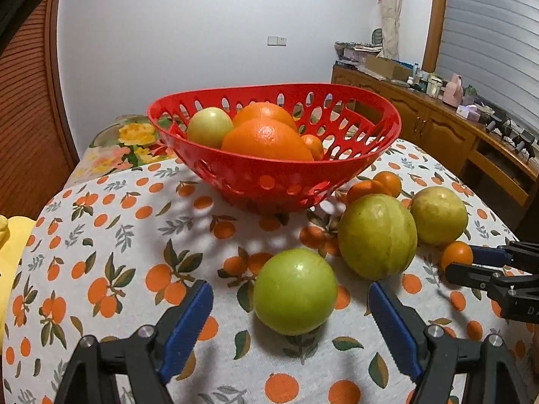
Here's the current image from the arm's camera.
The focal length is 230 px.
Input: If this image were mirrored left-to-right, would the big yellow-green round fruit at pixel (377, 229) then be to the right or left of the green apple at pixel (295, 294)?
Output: left
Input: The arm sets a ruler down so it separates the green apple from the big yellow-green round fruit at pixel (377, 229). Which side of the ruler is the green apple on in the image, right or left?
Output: left
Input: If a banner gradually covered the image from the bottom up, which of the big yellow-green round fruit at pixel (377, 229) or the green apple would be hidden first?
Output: the green apple
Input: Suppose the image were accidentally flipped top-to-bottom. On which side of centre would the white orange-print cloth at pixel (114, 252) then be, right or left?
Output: left
